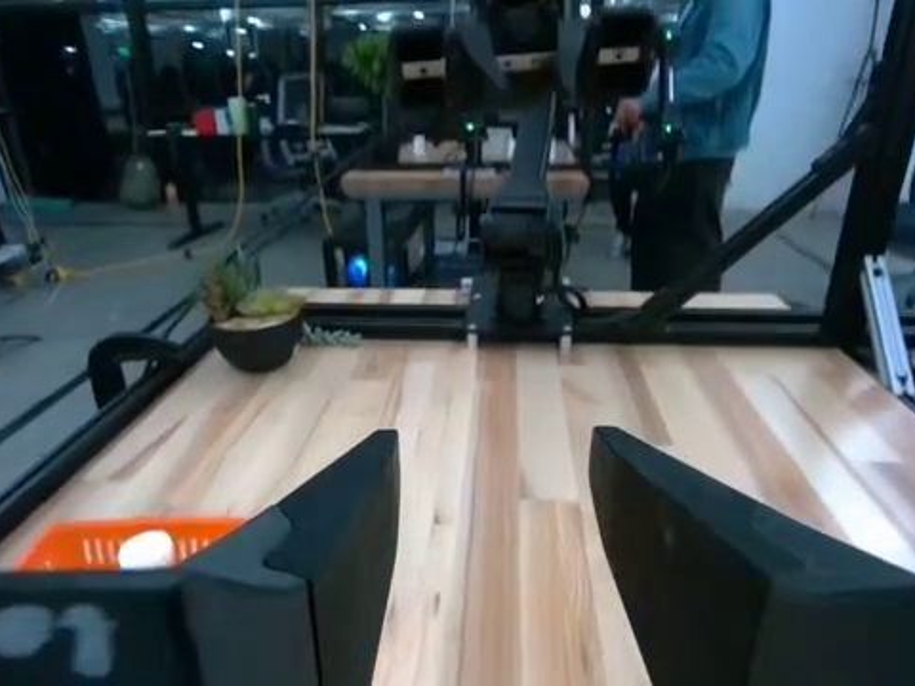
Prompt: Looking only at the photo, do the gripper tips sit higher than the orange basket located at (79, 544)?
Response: Yes.

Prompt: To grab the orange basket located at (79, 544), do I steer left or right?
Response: Left.

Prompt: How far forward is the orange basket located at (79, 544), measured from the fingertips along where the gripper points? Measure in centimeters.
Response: Roughly 20.2 centimeters.

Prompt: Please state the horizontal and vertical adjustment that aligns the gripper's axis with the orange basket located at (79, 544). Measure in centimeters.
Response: 22.6 centimeters to the left and 17.5 centimeters down.

